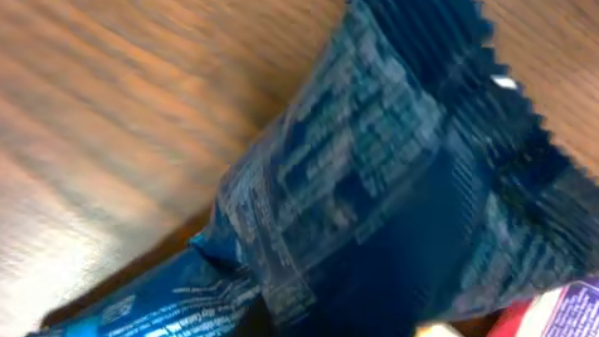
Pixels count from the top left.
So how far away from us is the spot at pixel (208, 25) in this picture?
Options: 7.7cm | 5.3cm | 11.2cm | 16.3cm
16.3cm
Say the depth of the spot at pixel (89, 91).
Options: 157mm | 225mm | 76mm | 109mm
157mm
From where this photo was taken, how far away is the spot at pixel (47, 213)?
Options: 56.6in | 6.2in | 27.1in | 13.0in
6.2in
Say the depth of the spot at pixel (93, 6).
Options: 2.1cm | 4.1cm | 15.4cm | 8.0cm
15.4cm
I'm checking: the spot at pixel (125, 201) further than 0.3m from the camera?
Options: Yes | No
No
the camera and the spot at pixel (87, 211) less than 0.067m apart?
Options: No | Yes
No
